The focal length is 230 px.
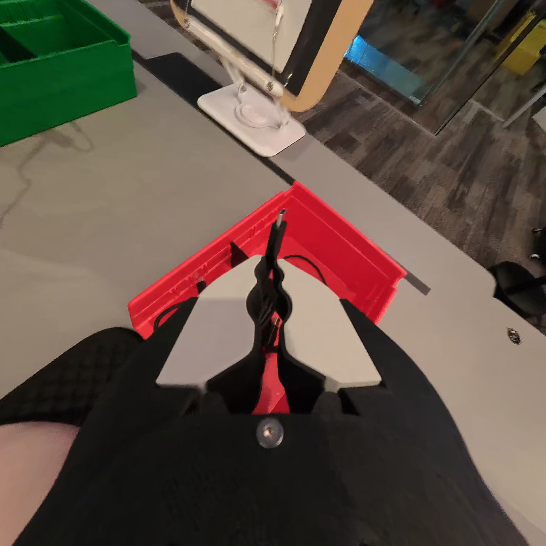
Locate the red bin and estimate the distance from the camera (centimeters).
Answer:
(339, 233), 35.5 centimeters

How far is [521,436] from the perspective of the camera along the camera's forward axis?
0.404 m

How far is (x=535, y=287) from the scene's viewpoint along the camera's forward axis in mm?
1489

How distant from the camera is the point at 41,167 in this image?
1.227ft

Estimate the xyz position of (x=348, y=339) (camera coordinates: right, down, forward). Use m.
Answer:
(0.025, 0.022, 0.077)

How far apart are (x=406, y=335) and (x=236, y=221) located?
0.365m

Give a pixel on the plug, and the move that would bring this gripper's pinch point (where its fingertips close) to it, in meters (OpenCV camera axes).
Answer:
(280,220), offset (0.006, -0.026, -0.001)

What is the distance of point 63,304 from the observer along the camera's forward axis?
0.994 ft

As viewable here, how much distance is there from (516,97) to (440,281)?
476.9 cm

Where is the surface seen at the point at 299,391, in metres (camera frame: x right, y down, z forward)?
(0.009, 0.038, 0.074)

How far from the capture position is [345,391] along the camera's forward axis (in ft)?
0.205

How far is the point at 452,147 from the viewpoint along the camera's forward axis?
2.196 metres

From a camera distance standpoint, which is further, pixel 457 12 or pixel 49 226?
pixel 457 12

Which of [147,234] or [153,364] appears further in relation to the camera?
[147,234]

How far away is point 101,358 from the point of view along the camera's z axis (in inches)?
10.77

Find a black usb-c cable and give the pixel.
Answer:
[273, 245]

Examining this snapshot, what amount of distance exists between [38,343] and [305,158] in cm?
56.6

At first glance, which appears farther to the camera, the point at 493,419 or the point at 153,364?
the point at 493,419

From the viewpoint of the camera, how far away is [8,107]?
0.344 m

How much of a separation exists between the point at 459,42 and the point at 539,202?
3432 millimetres

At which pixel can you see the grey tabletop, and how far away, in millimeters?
(148, 183), 408 millimeters

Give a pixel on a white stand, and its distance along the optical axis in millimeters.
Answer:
(254,121), 528 millimeters
